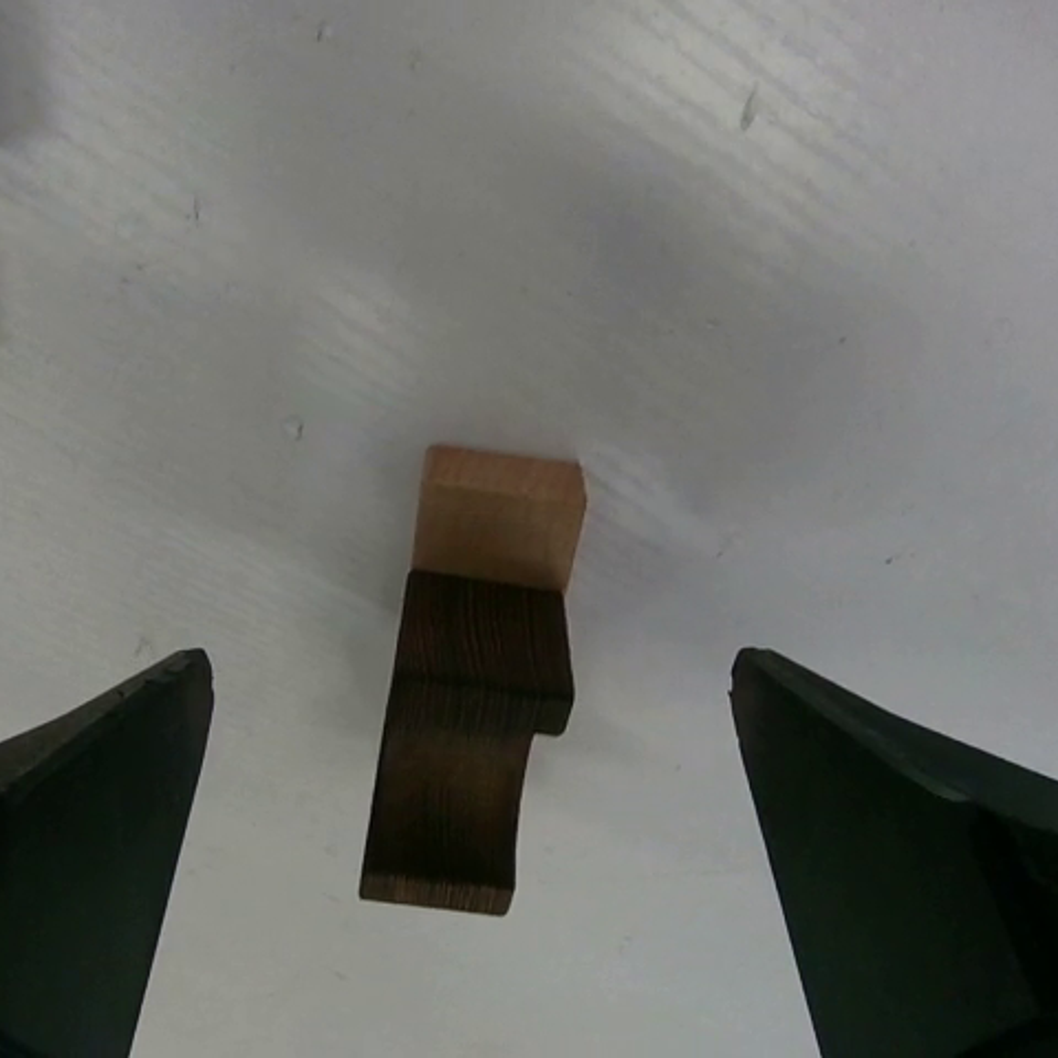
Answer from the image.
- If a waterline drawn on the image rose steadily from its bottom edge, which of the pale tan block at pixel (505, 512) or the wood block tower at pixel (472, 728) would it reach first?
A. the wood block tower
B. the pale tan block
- A
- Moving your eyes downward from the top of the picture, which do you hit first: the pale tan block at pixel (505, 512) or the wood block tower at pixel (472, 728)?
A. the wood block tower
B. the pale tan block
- B
